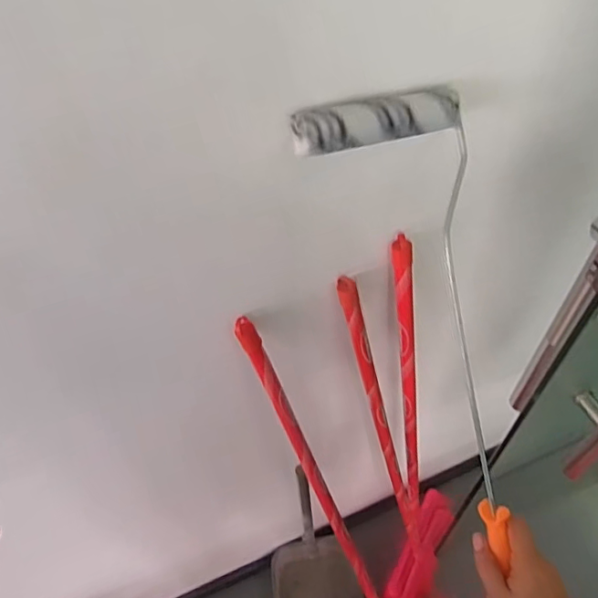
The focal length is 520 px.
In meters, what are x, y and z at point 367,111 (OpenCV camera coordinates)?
(0.056, -0.154, 0.426)

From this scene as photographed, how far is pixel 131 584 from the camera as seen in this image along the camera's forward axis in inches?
43.92

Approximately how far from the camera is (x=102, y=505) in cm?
90.3

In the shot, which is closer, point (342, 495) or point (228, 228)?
point (228, 228)

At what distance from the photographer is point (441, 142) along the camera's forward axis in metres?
0.560

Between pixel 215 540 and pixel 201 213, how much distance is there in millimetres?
896

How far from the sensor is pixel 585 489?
5.592ft

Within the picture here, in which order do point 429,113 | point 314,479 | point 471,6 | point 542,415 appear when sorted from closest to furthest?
point 429,113 < point 471,6 < point 314,479 < point 542,415

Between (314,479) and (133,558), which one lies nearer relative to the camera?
(314,479)

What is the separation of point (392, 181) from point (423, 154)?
0.142 ft

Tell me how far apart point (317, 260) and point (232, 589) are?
3.800ft

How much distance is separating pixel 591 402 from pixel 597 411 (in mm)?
15

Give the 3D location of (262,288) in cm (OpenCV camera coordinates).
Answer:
(-4.4, -1.4, 61.8)

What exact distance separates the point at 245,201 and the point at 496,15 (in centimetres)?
34.3

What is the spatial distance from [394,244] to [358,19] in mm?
250

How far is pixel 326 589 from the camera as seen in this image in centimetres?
139.2

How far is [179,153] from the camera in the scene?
55.5 centimetres

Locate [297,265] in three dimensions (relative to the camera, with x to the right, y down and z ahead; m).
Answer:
(-0.003, -0.041, 0.622)

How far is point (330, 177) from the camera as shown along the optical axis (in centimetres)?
59.0

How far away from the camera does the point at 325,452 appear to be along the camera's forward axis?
3.491 feet

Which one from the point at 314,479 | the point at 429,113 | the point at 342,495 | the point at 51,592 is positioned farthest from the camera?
the point at 342,495

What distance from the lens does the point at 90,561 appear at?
100.4 centimetres

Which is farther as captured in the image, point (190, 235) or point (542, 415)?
point (542, 415)
